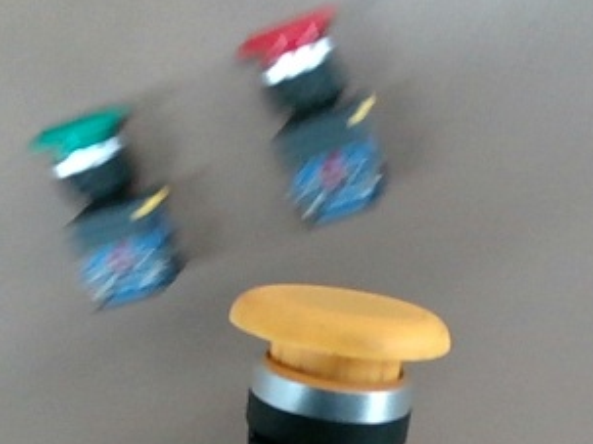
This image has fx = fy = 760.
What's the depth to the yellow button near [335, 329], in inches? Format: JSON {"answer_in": 5.0}
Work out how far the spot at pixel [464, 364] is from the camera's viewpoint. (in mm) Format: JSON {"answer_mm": 354}
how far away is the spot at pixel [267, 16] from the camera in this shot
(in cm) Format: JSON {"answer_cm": 33.0}
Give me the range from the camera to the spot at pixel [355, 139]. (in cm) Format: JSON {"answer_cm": 30.9}
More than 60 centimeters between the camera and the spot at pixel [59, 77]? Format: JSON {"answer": false}
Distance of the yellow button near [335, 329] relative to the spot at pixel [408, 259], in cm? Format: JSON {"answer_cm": 22.5}
